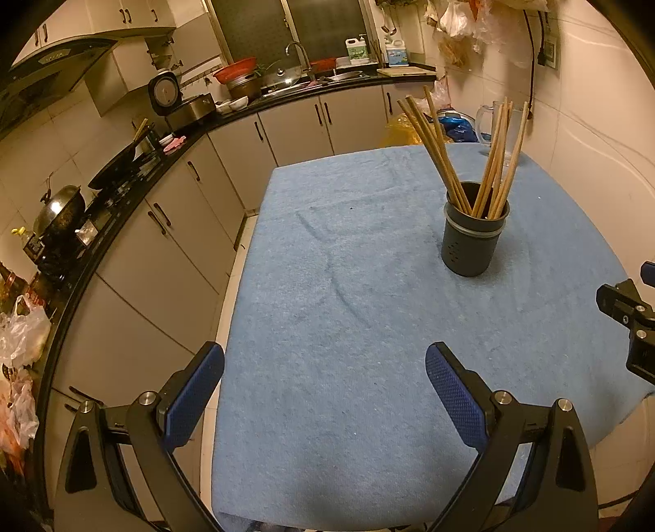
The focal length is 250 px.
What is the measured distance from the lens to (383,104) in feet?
3.883

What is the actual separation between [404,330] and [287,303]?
0.156 m

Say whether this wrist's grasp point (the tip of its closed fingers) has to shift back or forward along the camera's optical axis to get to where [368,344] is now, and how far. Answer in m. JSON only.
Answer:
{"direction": "forward", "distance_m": 0.145}

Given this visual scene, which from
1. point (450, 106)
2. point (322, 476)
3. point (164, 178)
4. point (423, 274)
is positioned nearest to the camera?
point (322, 476)

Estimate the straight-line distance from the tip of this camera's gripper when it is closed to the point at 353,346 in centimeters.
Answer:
15.8

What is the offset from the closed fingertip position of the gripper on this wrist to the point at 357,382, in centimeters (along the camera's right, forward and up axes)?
(3.3, 11.9, -8.1)

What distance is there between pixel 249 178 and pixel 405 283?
5.001ft

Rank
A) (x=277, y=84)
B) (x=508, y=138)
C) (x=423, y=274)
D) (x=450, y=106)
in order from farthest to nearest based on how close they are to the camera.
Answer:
(x=277, y=84), (x=450, y=106), (x=508, y=138), (x=423, y=274)

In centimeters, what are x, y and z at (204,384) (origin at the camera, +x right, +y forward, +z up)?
(-5.0, 8.7, -4.5)

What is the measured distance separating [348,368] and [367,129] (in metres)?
1.444

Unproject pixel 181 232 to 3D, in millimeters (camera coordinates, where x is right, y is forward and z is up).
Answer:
(-667, 1013, 189)

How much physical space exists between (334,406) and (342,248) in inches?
8.98

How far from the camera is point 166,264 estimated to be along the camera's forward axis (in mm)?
894

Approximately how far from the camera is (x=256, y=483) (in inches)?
7.46

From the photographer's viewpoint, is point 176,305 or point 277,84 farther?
point 277,84

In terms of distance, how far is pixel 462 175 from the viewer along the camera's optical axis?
0.444 meters

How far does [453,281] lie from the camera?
11.82 inches

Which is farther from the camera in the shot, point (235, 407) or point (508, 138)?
point (508, 138)

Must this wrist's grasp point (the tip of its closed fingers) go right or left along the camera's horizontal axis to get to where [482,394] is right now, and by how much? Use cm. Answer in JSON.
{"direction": "right", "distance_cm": 5.4}

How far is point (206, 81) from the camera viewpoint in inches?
52.33

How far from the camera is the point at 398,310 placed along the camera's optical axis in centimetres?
29.3

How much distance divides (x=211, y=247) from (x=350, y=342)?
120.3 cm

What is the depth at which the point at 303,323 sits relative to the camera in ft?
1.018

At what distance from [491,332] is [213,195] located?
1480mm

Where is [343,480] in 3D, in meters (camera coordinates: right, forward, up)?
(0.017, 0.183, -0.201)

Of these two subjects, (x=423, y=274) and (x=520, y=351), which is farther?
(x=423, y=274)

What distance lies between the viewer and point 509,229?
33.1 cm
